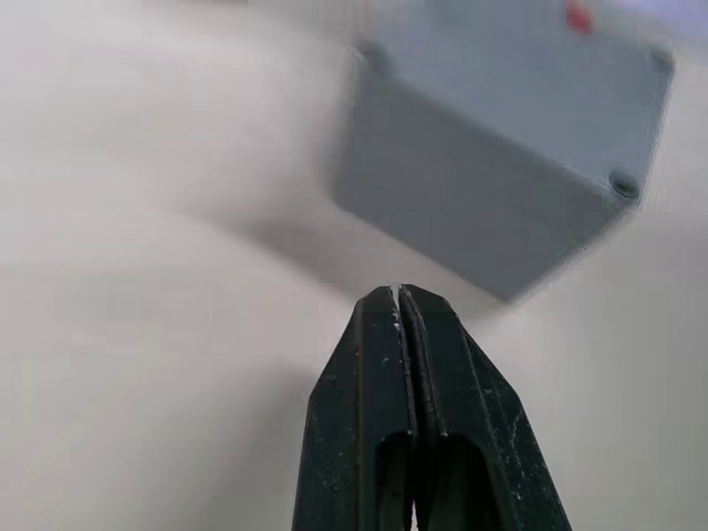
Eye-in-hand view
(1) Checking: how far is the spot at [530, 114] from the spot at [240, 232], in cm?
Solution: ~9.0 centimeters.
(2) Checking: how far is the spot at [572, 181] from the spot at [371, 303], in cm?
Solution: ~6.0 centimeters.
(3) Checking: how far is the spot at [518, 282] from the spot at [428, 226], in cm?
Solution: ~3.3 centimeters.
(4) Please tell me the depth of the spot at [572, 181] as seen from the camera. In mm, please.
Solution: ~103 millimeters.
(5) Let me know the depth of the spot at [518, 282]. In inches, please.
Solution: ~5.4 inches.
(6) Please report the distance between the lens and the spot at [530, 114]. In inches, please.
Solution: ~4.4 inches.
